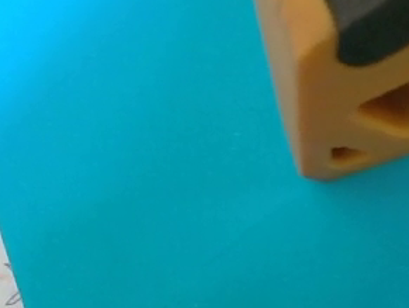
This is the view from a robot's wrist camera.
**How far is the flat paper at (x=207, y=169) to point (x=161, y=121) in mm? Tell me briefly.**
Straight-line distance, the flat paper at (x=207, y=169) to point (x=161, y=121): 13 mm.

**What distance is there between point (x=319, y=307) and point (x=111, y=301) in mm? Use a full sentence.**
In the real scene, point (x=319, y=307) and point (x=111, y=301) are separated by 43 mm, point to point.

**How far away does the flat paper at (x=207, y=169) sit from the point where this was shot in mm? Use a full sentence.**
Looking through the camera, the flat paper at (x=207, y=169) is about 90 mm away.

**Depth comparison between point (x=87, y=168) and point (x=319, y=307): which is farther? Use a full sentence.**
Of point (x=87, y=168) and point (x=319, y=307), the one farther from the camera is point (x=87, y=168).

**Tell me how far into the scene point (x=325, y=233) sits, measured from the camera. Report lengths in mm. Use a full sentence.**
From the viewpoint of this photo, point (x=325, y=233) is 76 mm away.

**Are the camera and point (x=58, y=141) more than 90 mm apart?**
yes

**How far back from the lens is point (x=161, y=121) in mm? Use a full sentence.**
Measured from the camera, point (x=161, y=121) is 97 mm away.

